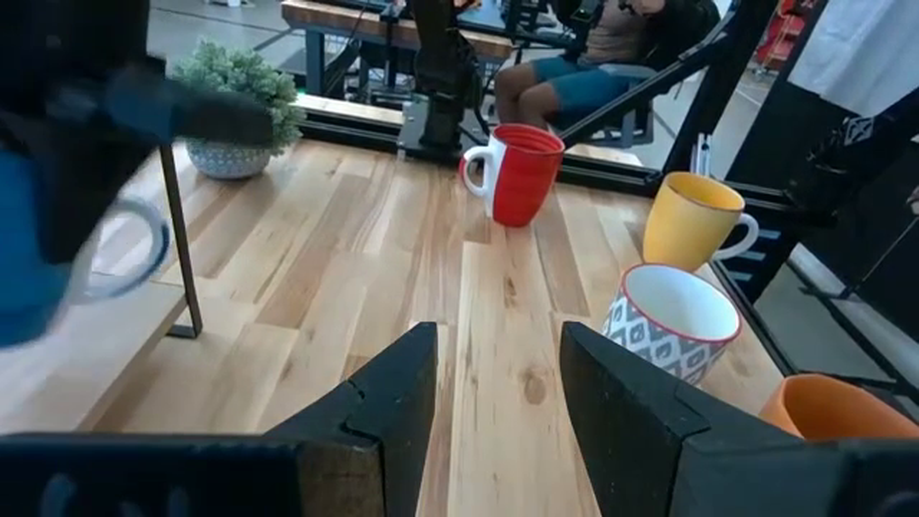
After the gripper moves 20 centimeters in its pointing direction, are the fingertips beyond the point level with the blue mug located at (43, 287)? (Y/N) Y
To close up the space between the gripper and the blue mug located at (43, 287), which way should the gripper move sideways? left
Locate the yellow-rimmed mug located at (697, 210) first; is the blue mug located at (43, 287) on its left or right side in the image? left
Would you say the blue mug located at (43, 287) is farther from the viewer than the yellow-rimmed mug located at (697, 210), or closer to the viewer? closer
